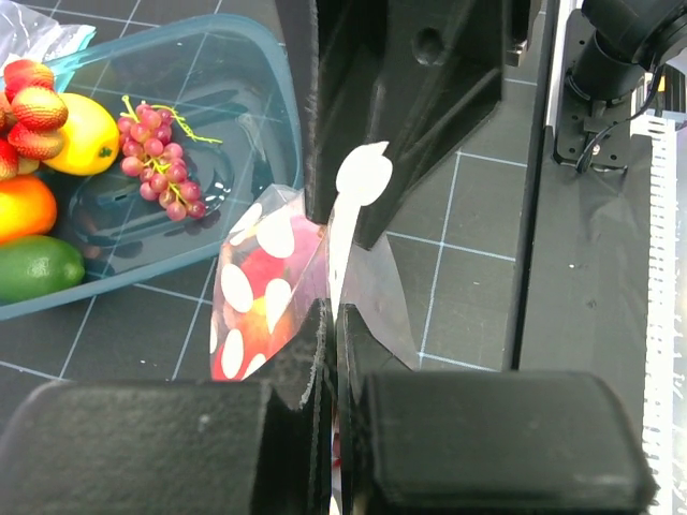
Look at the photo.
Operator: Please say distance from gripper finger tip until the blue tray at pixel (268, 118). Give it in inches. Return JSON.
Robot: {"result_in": 14.6}
